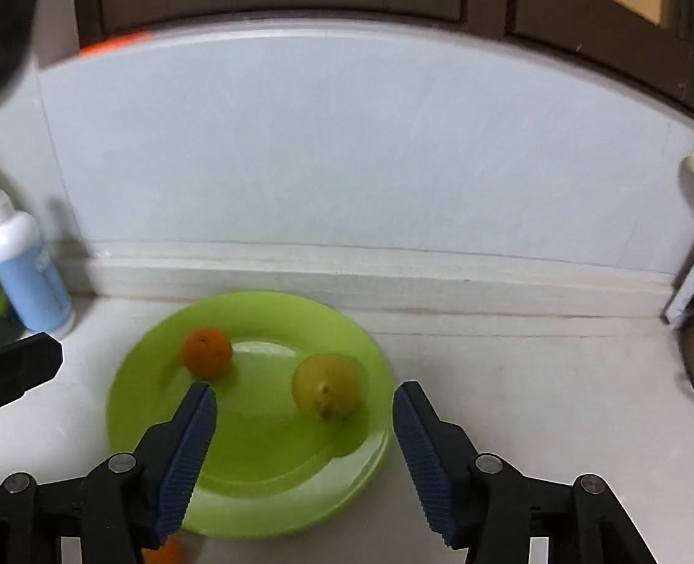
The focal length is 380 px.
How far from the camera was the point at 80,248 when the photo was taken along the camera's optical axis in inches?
13.16

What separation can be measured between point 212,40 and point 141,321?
0.872 ft

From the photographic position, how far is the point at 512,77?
0.796ft

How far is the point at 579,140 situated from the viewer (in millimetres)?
272

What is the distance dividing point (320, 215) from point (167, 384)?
0.629 ft

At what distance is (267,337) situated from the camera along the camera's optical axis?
32.6cm

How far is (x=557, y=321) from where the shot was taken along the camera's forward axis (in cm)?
37.8

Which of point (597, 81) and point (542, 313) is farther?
point (542, 313)

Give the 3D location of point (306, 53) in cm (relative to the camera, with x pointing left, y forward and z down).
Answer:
(2.5, 23.4, -16.2)

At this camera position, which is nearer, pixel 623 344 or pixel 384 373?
pixel 384 373

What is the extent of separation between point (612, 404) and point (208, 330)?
14.97 inches

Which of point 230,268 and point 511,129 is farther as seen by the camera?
point 230,268

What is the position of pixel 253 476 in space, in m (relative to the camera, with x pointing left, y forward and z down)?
(0.061, 0.230, 0.133)

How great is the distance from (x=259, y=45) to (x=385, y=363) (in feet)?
0.845

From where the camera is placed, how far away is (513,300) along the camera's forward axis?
366 mm

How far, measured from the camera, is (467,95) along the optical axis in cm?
25.5

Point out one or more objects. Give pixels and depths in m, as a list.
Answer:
- yellow-green lemon (325, 386): 0.244 m
- lime-green plate (249, 504): 0.208 m

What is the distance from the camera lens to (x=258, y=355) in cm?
31.1
